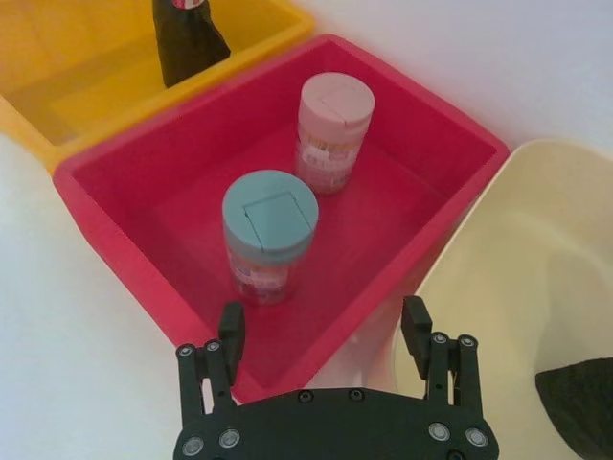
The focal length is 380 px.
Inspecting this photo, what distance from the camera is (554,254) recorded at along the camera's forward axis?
29.9cm

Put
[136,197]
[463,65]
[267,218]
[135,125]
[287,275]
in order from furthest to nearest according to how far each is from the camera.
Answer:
1. [463,65]
2. [136,197]
3. [135,125]
4. [287,275]
5. [267,218]

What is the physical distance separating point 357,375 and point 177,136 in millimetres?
195

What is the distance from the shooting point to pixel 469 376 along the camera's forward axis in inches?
5.30

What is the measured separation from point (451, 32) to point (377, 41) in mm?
64

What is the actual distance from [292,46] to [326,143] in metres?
0.11

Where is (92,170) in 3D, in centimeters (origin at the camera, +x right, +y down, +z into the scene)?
(-12.5, -3.5, 21.6)

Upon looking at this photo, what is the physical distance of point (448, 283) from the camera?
0.28m

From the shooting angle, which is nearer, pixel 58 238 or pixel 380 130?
pixel 58 238

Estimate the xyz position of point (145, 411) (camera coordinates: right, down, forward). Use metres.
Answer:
(-0.095, 0.105, 0.216)

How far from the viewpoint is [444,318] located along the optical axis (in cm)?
26.5

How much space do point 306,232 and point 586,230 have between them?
0.24 m

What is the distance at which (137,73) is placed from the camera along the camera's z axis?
0.35m

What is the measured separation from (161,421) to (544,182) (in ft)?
1.01

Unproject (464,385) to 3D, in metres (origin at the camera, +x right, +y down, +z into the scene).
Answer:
(0.054, 0.054, 0.130)

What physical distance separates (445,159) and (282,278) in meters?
0.16

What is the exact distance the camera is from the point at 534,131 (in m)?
0.28

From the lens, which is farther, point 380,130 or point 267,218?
point 380,130

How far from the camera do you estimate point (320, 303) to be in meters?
0.26

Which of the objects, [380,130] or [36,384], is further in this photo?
[380,130]

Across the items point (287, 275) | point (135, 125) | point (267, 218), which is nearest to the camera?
point (267, 218)

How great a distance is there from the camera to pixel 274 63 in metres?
0.28

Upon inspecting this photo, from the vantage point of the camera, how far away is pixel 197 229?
273mm
